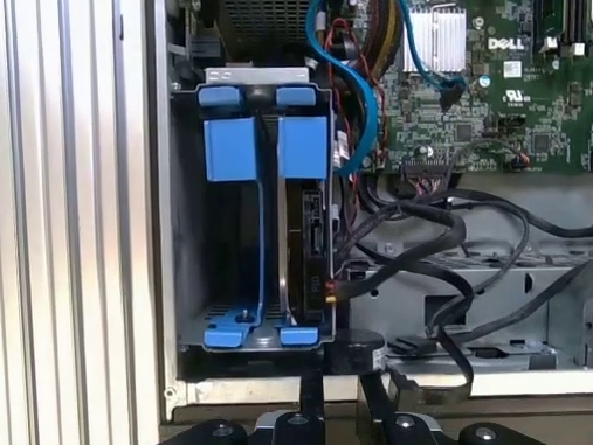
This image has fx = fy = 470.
Operator: Estimate the camera's range to pixel [377, 49]. (Unit: inches)
Robot: ~10.9 inches
Operator: Looking at this photo, is pixel [8, 168] or pixel [199, 133] farther from where the picture was taken?
Robot: pixel [8, 168]
Operator: What's the as-the-crow-flies distance from pixel [198, 71] to pixel [8, 168] in inches?
Robot: ~8.5 inches
Operator: From where this photo was taken, how far away is pixel [405, 390] in inches?
Robot: ~6.2 inches
Operator: Estimate depth: pixel [198, 71]. (Unit: inches)
Robot: ~8.6 inches
Operator: What is the distance between pixel [377, 49] and pixel [199, 133], measured point to point in inches?
Robot: ~4.8 inches
Operator: Need depth of pixel [563, 368] from the camera. (Unit: inches)
Robot: ~7.8 inches
